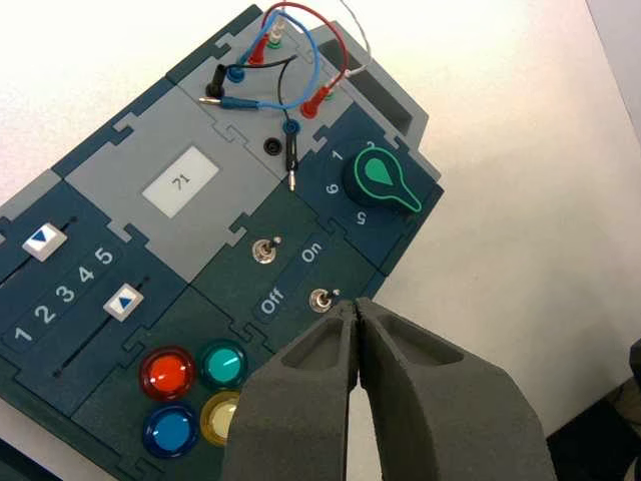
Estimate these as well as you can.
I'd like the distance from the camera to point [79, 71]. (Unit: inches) 14 inches from the camera.
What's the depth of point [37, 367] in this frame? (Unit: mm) Approximately 243 millimeters.
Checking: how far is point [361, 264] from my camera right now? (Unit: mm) Estimated at 333 millimeters.
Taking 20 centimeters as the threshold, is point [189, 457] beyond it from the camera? Yes
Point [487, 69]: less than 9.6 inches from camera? No
